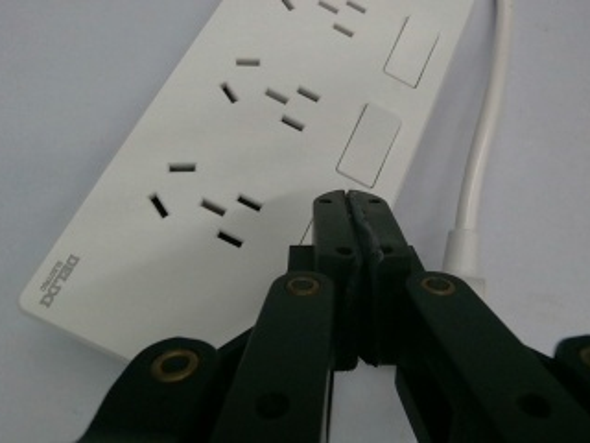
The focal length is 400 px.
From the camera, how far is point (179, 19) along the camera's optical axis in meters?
0.168

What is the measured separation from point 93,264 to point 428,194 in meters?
0.123

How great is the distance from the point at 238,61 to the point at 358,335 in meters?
0.102

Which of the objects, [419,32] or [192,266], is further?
[419,32]

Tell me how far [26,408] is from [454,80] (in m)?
0.204

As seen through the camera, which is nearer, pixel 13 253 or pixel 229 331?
pixel 229 331

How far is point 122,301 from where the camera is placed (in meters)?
0.115

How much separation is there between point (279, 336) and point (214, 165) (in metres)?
0.079

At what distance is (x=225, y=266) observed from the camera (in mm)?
121

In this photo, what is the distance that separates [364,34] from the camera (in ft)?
0.488

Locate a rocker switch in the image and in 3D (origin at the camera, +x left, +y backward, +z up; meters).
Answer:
[369, 144], at (-0.026, -0.136, 0.026)

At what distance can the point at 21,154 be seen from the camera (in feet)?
0.480

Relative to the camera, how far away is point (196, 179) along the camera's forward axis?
12.6cm

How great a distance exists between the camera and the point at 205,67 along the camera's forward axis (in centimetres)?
13.7

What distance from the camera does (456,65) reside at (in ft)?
0.593

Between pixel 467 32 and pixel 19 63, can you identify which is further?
pixel 467 32

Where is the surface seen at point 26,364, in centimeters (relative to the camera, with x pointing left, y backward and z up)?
(8.4, -13.0, -4.5)

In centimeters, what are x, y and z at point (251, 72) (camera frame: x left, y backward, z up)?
(1.5, -13.9, 5.1)
